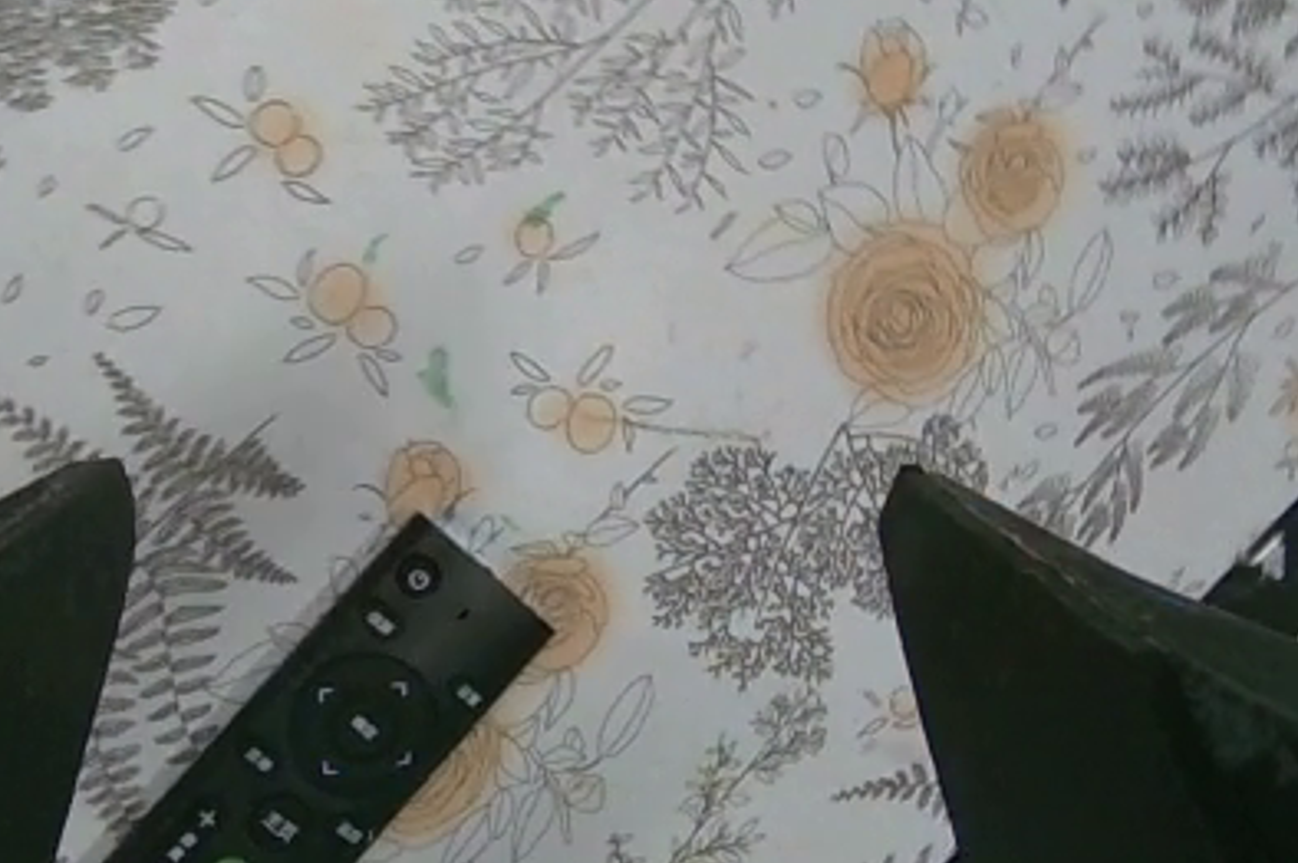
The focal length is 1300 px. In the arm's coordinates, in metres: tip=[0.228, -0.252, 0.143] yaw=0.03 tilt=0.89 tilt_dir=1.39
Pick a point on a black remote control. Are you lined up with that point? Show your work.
Black remote control: pixel (271, 815)
Spot straight below the gripper: (371, 418)
Gap right in the picture ≈ -0.021 m
Gap up in the picture ≈ -0.077 m
Picture right, in the arm's axes = (cos(yaw), sin(yaw)) = (cos(0.03), sin(0.03)) = (1.000, 0.030)
Picture up, in the arm's axes = (-sin(yaw), cos(yaw)) = (-0.030, 1.000)
Move = gap right × picture right + gap up × picture up = -0.021 × (1.000, 0.030) + (-0.077) × (-0.030, 1.000) = (-0.019, -0.078) m
Target = tip + move = (0.228, -0.252) + (-0.019, -0.078) = (0.209, -0.330) m
Distance to move = √((-0.019)² + (-0.078)²) = 0.080 m
Lined up (within 0.02 m)? 0.080 ≥ 0.02, so no
